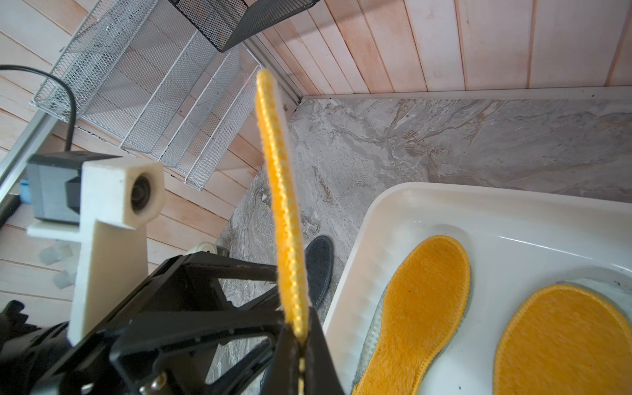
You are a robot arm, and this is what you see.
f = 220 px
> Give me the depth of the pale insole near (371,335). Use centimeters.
27.7
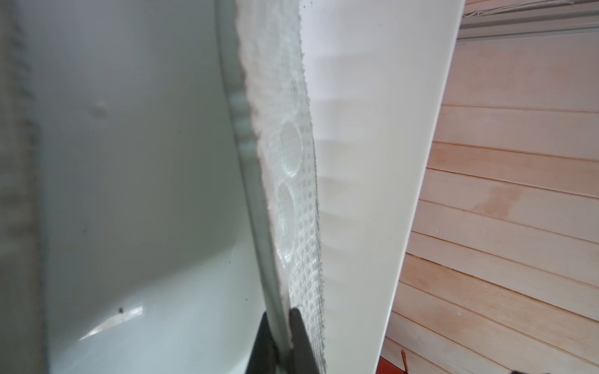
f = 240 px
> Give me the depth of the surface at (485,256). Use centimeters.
48.7
